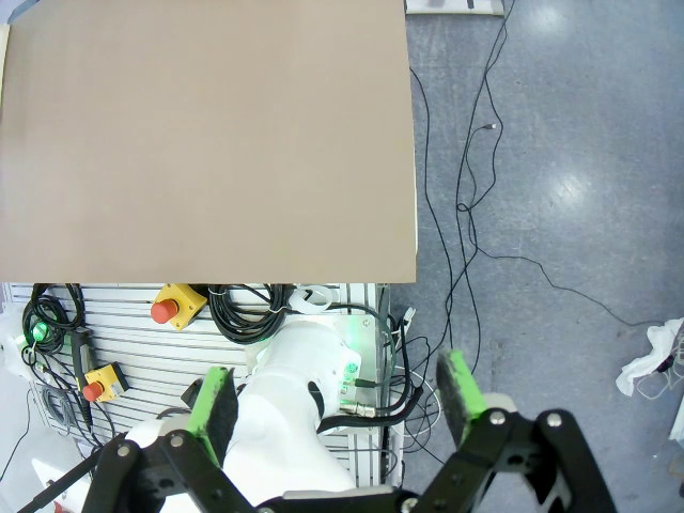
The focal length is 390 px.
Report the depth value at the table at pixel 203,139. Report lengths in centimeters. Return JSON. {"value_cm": 48.3}
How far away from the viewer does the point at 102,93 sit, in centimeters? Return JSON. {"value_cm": 49.0}
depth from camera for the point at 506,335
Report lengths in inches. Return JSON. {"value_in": 53.1}
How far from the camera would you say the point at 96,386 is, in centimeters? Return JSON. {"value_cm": 69.5}
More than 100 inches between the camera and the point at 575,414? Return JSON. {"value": false}
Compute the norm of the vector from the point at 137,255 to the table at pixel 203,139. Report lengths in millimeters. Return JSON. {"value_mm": 209}
